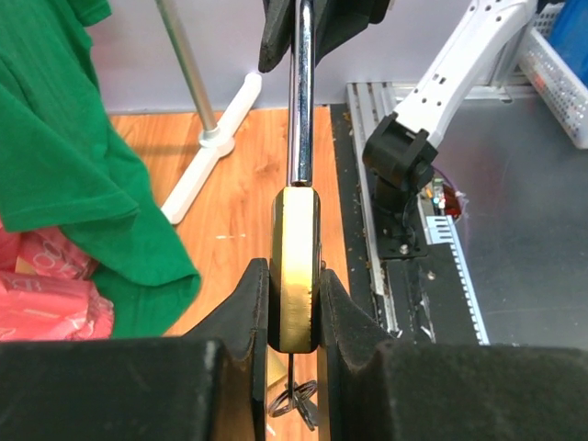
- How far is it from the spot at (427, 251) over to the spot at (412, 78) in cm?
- 40.6 cm
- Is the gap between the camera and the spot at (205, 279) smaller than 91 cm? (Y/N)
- Y
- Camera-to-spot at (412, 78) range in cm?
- 78.7 cm
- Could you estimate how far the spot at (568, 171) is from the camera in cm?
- 63.2 cm
